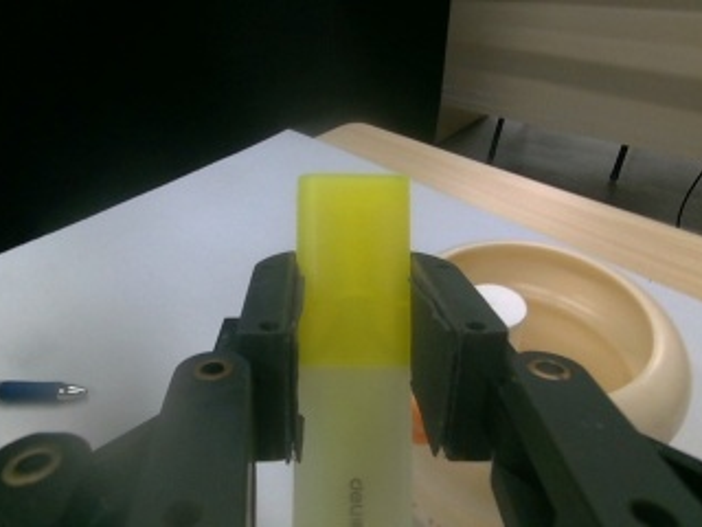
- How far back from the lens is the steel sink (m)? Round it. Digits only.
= Not in this picture
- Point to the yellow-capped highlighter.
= (354, 319)
